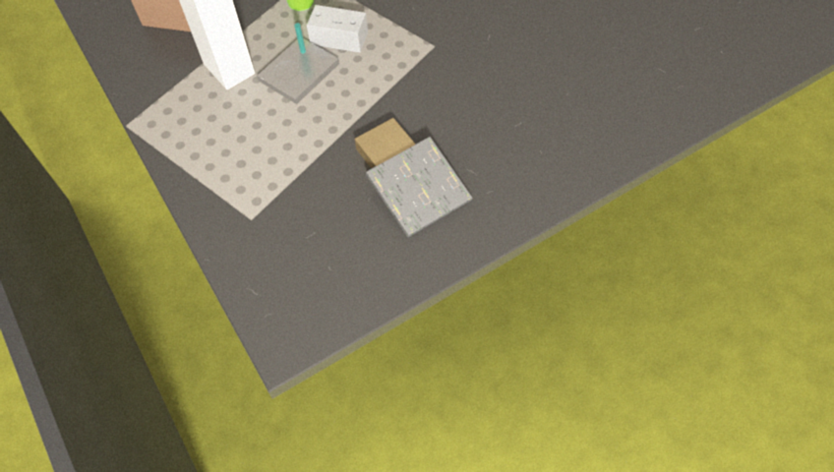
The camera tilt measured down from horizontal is 60°.
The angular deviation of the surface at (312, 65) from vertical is 90°.
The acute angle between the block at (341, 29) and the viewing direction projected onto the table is 73°.
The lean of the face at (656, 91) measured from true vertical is 90°.
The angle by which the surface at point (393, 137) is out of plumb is 90°.
